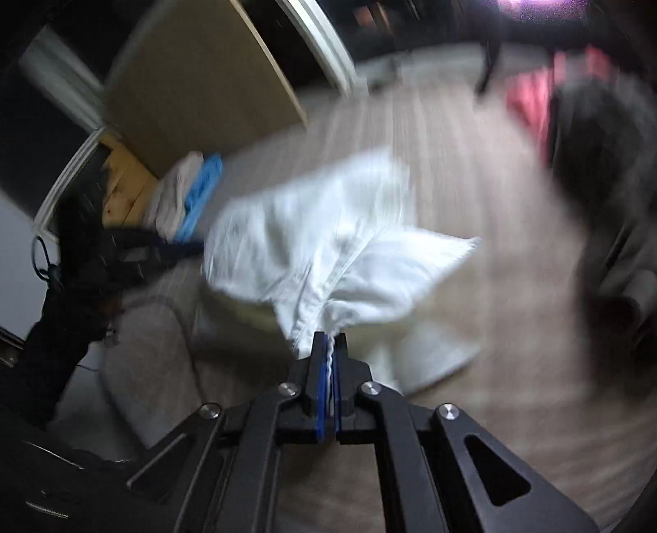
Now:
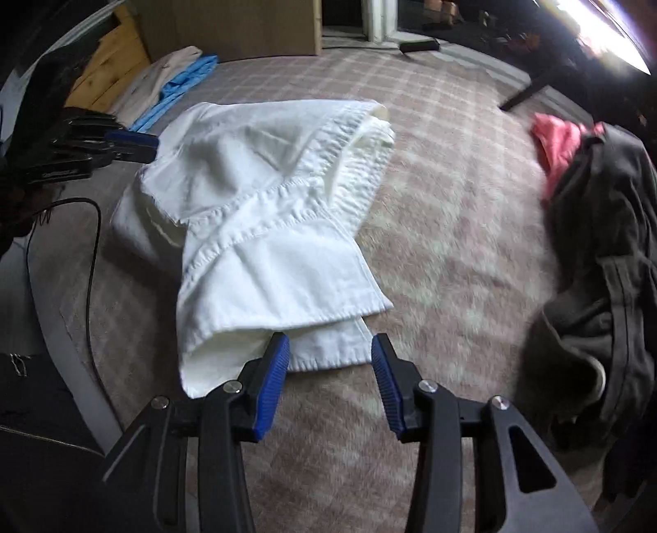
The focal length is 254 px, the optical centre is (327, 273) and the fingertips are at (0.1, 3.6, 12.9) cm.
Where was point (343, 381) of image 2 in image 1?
[451, 389]
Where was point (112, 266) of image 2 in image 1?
[210, 365]
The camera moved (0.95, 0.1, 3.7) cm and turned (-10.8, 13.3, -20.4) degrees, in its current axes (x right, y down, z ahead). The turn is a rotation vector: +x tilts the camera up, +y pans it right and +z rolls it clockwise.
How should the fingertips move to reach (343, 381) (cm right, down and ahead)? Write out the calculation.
Match in image 1: (451, 389)
Lens distortion: too large to triangulate
Depth by eye ≈ 14.5 cm
Right of the camera ≈ 1.0 cm
Down from the camera ≈ 6.6 cm
From the fingertips = (right, down, depth) − fingertips = (1.0, 6.6, 14.5) − (0.1, 3.6, 12.9) = (0.9, 3.0, 1.6) cm
Is that point where the fingertips would close? no
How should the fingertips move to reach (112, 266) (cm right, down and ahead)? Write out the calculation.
Match in image 1: (210, 365)
Lens distortion: too large to triangulate
Depth by eye ≈ 20.5 cm
Right of the camera ≈ -23.8 cm
Down from the camera ≈ -0.8 cm
From the fingertips = (right, down, depth) − fingertips = (-23.8, -0.8, 20.5) − (0.1, 3.6, 12.9) = (-23.9, -4.4, 7.6) cm
Is that point where the fingertips would close? no
